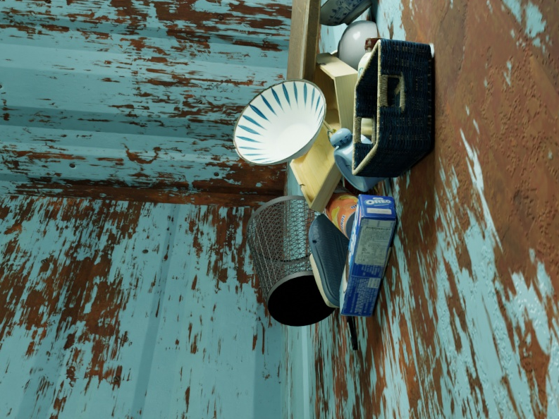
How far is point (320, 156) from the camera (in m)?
1.16
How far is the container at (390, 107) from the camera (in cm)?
88.1
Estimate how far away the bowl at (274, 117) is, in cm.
111.8
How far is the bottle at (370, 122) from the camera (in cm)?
104.9
